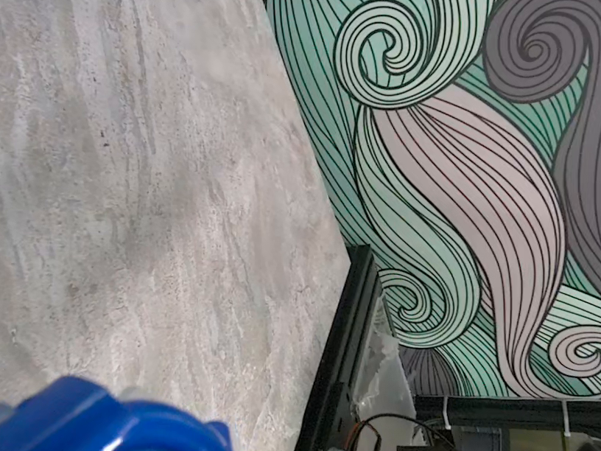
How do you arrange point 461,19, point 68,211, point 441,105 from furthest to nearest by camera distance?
1. point 441,105
2. point 461,19
3. point 68,211

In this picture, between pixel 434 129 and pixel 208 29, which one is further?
pixel 434 129

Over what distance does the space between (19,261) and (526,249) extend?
1.936ft

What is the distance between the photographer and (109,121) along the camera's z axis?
10.43 inches

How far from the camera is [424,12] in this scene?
0.533 meters

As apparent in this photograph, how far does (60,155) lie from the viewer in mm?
233

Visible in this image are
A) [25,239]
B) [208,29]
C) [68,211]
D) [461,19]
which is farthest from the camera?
[461,19]

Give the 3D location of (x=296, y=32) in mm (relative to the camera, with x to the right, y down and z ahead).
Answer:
(-8, -201, 564)

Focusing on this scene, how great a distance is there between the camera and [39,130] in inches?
8.80

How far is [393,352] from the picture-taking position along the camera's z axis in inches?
27.29

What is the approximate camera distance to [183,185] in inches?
12.55

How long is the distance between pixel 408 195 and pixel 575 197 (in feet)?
0.595

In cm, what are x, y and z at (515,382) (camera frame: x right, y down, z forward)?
(31.0, 21.6, 75.1)

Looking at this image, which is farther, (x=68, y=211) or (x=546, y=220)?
(x=546, y=220)

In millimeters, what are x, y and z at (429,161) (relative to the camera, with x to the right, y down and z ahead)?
(149, -70, 611)

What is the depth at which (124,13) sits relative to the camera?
0.938 feet

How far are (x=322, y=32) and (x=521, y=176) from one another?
274 mm

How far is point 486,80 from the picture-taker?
1.817ft

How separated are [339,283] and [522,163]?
0.244 meters

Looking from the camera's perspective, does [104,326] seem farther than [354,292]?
No

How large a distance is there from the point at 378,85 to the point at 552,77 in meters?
0.173

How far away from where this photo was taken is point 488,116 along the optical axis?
1.879ft

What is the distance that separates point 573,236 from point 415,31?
29.5 cm
